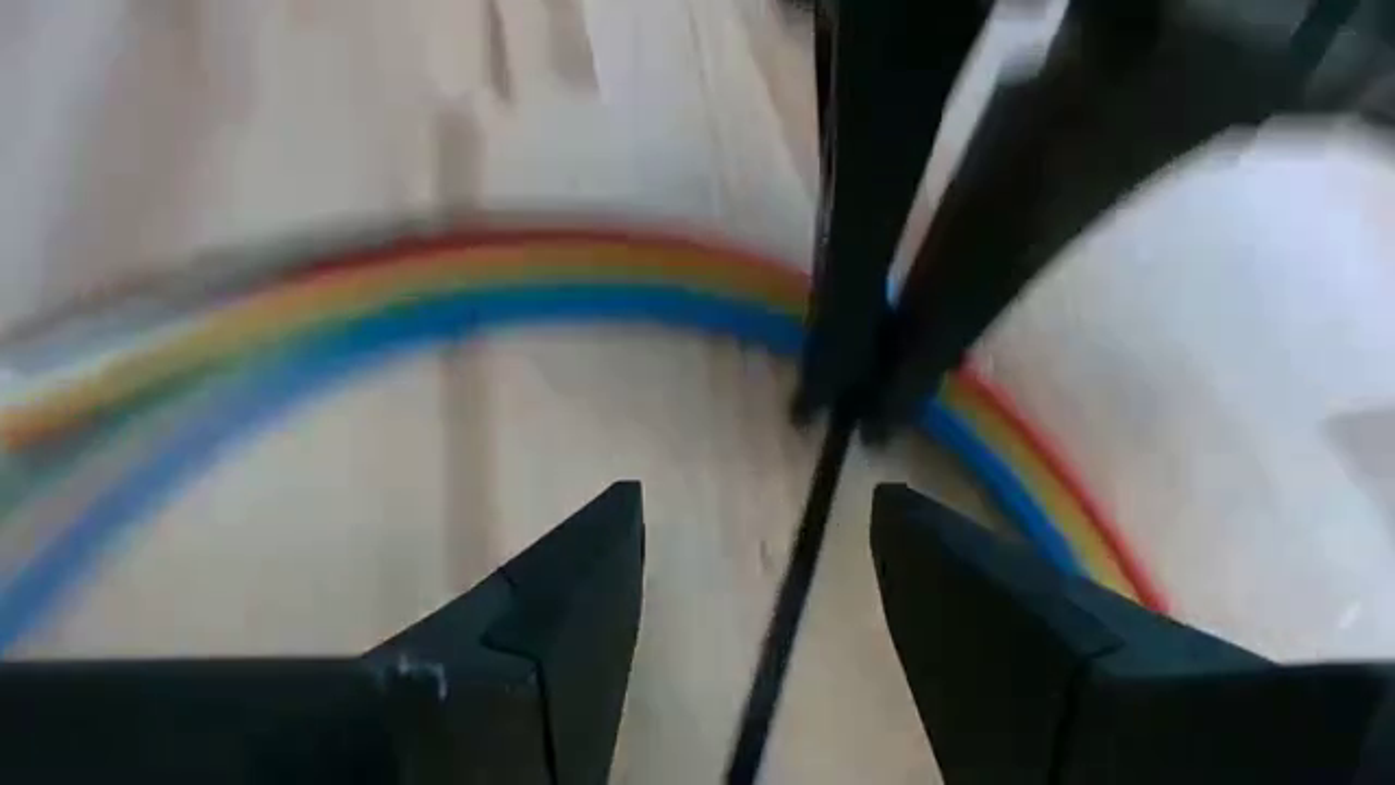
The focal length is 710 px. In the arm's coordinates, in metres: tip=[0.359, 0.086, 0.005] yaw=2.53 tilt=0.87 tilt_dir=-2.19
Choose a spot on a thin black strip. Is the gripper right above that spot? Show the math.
Thin black strip: pixel (757, 716)
Where the gripper would land: (757, 553)
Offset right in the image ≈ -0.001 m
Offset up in the image ≈ -0.026 m
Image right, in the arm's axes = (cos(yaw), sin(yaw)) = (cos(2.53), sin(2.53)) = (-0.819, 0.574)
Image up, in the arm's axes = (-sin(yaw), cos(yaw)) = (-0.574, -0.819)
Move = offset right * image right + offset up * image up = -0.001 * (-0.819, 0.574) + (-0.026) * (-0.574, -0.819) = (0.016, 0.021) m
Goal = tip + move = (0.359, 0.086) + (0.016, 0.021) = (0.375, 0.107) m
Length of the move = sqrt(0.016^2 + 0.021^2) = 0.026 m
Lined up (within 0.02 m)? 0.026 >= 0.02, so no
